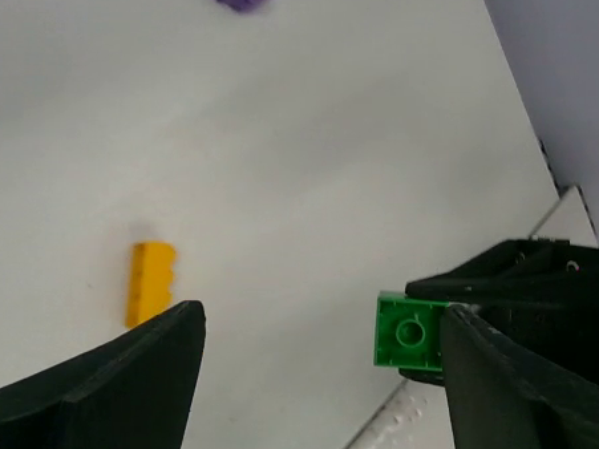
From the camera's perspective, does the hand sit right or left of the yellow lego near (150, 283)? Answer in JSON.
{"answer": "right"}
would moving the gripper left put more distance between it and the green brick near (405, 331)? Answer in JSON.
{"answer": true}
Depth from the camera, the green brick near (405, 331) as reference: is the yellow lego near (150, 283) farther or closer? Answer in JSON.
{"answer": "farther"}
